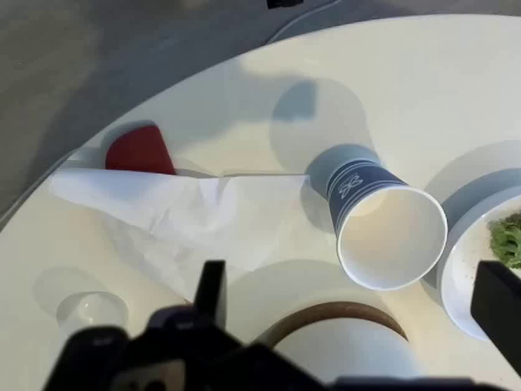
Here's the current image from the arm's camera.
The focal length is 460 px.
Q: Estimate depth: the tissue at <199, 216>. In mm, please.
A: 455 mm.
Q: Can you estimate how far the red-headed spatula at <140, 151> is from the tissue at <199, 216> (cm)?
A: 9 cm.
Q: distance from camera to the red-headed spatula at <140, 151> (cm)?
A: 41 cm.
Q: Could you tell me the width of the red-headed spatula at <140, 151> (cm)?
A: 5 cm.
